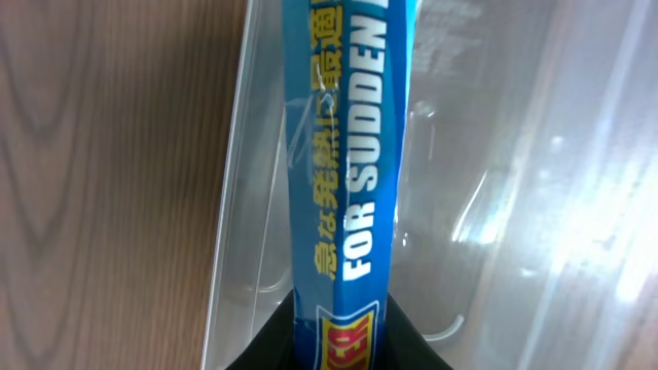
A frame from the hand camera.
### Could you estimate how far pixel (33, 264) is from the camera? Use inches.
From the lens, pixel (33, 264) is about 10.6 inches away.

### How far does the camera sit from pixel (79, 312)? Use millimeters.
The distance from the camera to pixel (79, 312) is 268 millimeters.

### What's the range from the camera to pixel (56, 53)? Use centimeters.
In camera coordinates, pixel (56, 53) has a depth of 24.1 centimeters.

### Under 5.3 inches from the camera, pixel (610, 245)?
No

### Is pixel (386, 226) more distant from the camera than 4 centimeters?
Yes

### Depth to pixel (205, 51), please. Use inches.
Relative to the camera, pixel (205, 51) sits at a depth of 8.6 inches.

